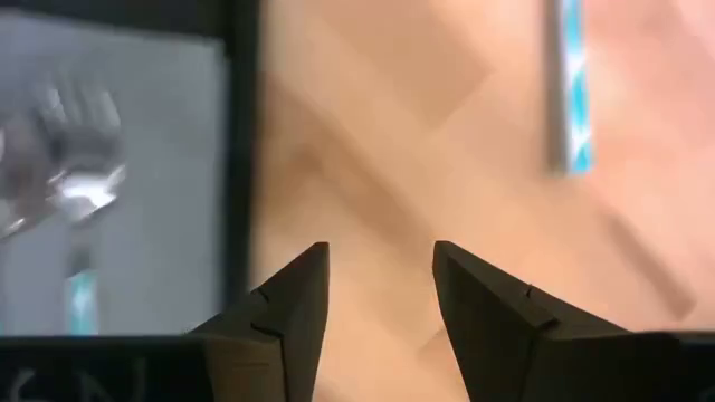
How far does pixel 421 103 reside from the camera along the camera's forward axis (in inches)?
7.01

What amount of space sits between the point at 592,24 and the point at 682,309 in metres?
0.173

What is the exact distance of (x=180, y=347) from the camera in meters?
0.035

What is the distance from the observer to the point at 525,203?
192 mm

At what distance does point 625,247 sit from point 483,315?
17.9cm

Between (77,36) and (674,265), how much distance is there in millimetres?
328

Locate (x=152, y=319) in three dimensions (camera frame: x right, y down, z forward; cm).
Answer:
(-10.1, 5.9, 17.9)

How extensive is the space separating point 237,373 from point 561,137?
0.196 m

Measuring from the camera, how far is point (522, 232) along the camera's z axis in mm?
195

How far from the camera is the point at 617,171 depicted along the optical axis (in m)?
0.194

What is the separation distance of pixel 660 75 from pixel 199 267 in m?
0.256

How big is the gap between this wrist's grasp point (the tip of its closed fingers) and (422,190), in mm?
83

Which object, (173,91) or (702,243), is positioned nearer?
(173,91)

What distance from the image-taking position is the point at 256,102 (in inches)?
6.68

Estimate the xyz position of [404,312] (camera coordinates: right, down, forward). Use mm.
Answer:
(27, 60, 196)

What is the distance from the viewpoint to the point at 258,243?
18.1 cm

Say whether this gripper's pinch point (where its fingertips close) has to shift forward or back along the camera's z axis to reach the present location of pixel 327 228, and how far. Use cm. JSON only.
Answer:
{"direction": "forward", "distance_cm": 7.5}

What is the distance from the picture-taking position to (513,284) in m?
0.076

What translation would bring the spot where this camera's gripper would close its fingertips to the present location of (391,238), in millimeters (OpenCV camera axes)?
(8, 1, 79)

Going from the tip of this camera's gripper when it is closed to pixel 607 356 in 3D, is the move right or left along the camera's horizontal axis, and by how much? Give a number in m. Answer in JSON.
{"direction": "right", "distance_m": 0.019}

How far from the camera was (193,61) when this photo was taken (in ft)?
0.537

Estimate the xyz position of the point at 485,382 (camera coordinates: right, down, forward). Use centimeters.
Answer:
(2.7, 3.8, 7.5)

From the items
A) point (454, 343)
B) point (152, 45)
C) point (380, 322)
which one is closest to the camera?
point (454, 343)

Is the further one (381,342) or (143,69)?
(381,342)

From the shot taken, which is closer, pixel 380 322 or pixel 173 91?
pixel 173 91

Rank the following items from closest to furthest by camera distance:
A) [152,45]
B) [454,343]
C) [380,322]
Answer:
[454,343], [152,45], [380,322]

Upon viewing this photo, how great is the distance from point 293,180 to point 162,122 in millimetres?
65
